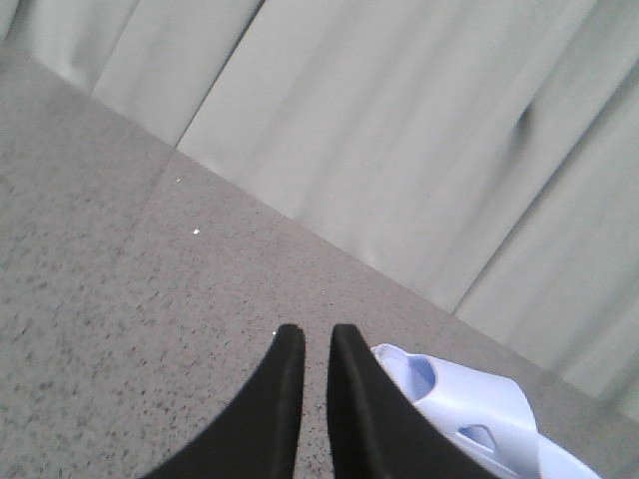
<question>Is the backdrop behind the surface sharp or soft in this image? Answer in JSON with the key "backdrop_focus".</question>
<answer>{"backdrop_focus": "soft"}</answer>
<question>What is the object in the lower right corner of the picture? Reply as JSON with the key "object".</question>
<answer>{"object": "a pale, smooth item with a curved band, which looks like a slipper"}</answer>
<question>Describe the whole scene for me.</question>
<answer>A speckled grey-brown surface stretches across the view, with pale, curtain-like folds behind it. A pale, curved item rests on the surface at the lower right, and two dark gripper fingers reach in from the bottom. The view is tilted, so the far edge of the surface slopes down to the right.</answer>
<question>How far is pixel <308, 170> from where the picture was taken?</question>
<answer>63.1cm</answer>
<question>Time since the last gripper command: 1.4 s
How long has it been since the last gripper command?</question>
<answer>It has been 1.4 s since the last gripper command.</answer>
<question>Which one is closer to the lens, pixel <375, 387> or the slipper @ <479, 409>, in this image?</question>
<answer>pixel <375, 387></answer>
